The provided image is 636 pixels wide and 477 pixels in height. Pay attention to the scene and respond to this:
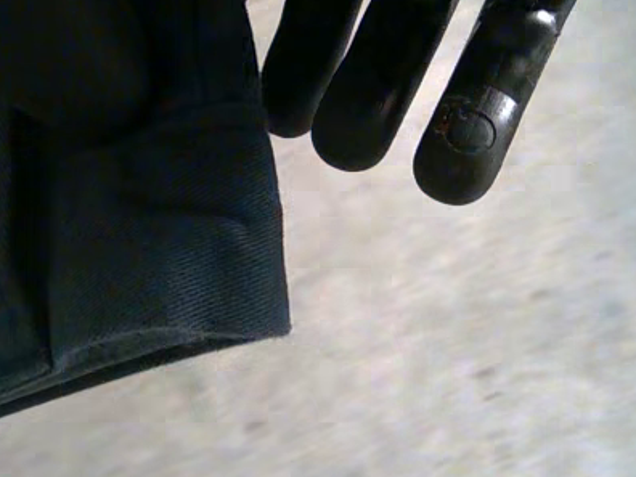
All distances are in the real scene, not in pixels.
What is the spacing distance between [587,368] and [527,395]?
0.095 meters

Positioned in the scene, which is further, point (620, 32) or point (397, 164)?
point (620, 32)

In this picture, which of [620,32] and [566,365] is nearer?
[566,365]

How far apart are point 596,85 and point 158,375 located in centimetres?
71.6

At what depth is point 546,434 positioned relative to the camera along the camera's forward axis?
2.300 ft

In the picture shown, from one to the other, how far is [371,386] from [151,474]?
219 mm

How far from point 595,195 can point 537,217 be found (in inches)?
4.32

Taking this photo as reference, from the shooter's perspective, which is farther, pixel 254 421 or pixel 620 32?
pixel 620 32

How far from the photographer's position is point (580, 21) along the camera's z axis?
920mm

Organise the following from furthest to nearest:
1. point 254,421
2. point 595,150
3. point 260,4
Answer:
point 595,150
point 260,4
point 254,421

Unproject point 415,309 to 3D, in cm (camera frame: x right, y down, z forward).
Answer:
(9.8, 7.1, 66.5)

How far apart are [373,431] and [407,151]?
297mm

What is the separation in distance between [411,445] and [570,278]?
299 mm

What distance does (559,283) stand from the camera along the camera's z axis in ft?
2.516

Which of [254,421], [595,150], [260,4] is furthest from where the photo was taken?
[595,150]

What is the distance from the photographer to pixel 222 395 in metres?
0.549

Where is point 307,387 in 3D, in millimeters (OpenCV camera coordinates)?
(-11, 134, 588)

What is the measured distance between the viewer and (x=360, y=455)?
0.597 meters

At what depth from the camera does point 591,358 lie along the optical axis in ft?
2.481

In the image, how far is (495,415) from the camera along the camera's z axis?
677 millimetres

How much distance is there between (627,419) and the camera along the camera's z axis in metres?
0.756

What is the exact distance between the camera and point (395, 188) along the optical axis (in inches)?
27.16

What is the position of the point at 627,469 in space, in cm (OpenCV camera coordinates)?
(33.4, 25.0, 73.7)
